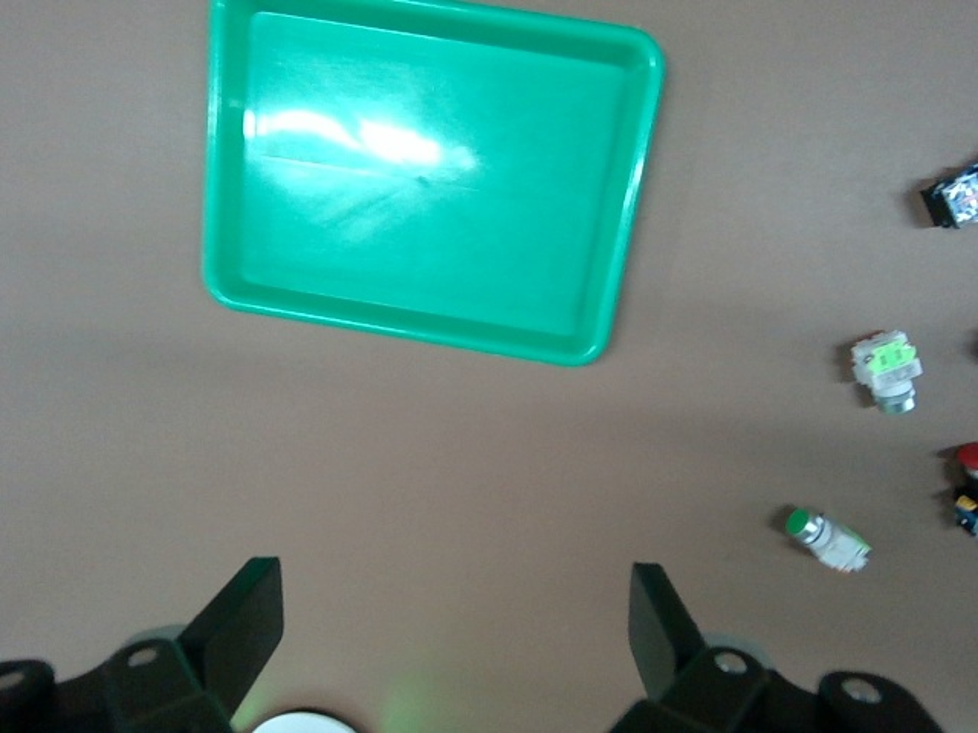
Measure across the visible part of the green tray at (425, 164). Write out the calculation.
Actual size ≈ 33.4 cm
Edges: (208, 135), (635, 202)
Size in pixels = sqrt((635 - 208)^2 + (202 - 135)^2) = 432 px
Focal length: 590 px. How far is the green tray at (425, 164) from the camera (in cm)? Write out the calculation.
Depth = focal length * actual size / size in pixels = 590 * 33.4 / 432 = 45.6 cm
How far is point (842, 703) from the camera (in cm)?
9.3
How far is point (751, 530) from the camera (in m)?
0.54
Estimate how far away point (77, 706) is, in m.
0.10
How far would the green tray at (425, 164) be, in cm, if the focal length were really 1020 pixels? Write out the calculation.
Depth = focal length * actual size / size in pixels = 1020 * 33.4 / 432 = 78.9 cm
